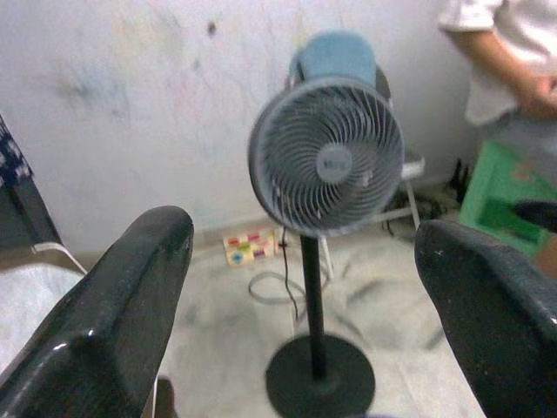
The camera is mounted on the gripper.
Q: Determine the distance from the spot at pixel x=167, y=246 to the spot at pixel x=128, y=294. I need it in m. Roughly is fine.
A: 0.02
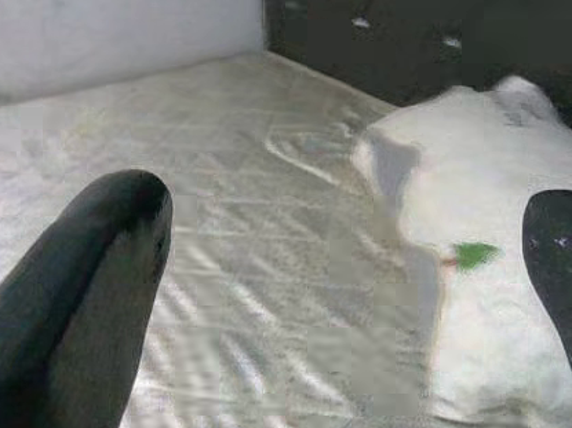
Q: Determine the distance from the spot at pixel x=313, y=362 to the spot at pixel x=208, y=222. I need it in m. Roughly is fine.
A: 0.32
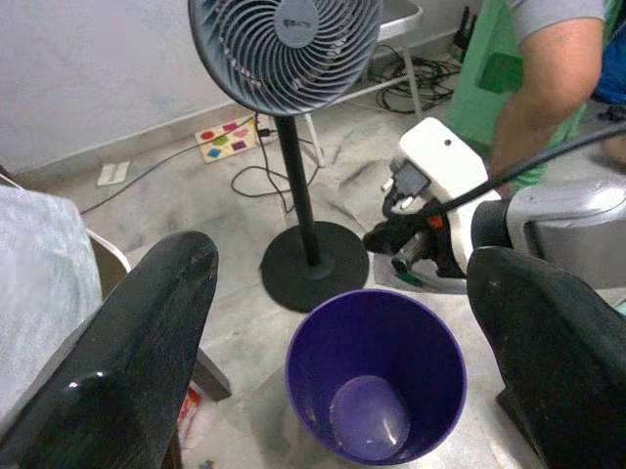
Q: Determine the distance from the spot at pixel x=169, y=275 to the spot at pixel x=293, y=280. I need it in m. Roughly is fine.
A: 0.95
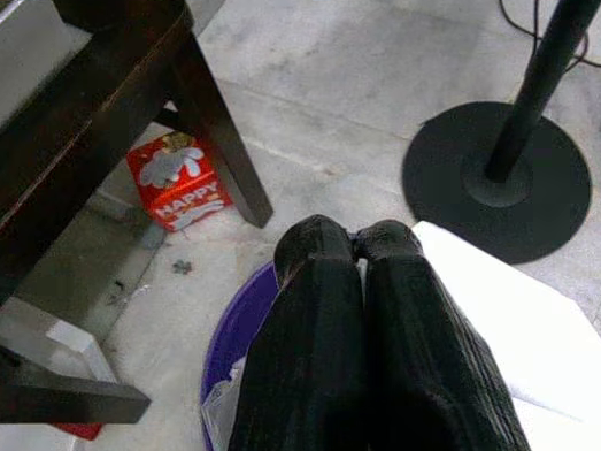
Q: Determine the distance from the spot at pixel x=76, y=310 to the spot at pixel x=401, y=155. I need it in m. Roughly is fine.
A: 0.58
